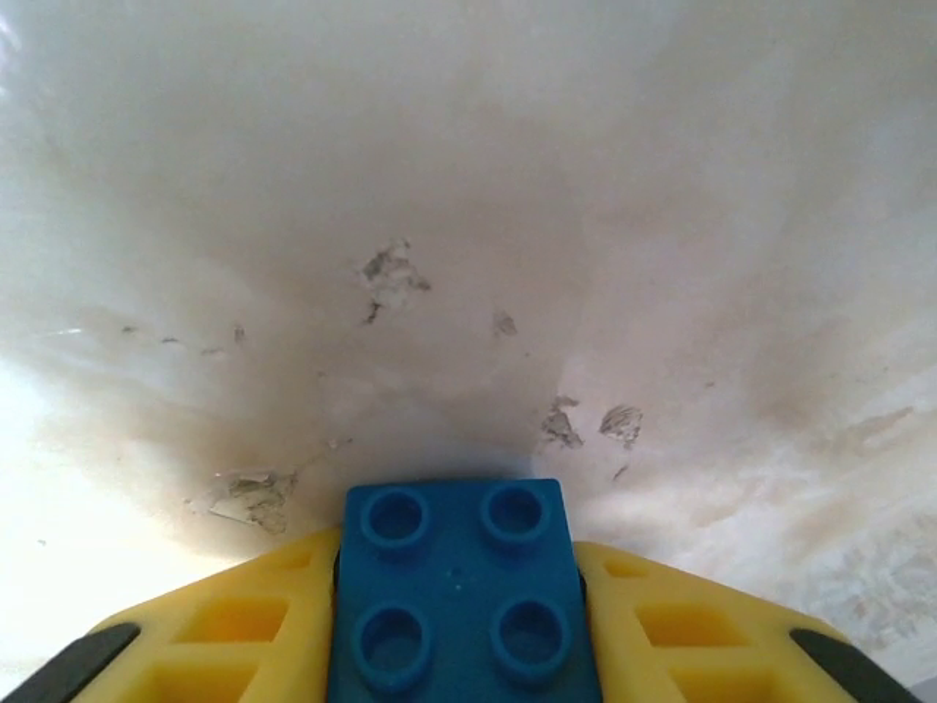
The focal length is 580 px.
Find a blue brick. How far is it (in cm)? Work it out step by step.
Location: (460, 607)
Opposite edges: (337, 591), (580, 591)
Span in pixels = 580 - 337 = 243 px
Real span: about 3.1 cm
Depth = focal length * real span / span in pixels = 580 * 3.1 / 243 = 7.4 cm
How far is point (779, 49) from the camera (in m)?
0.052
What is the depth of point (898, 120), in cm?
6.0
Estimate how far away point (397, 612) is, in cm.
7.0
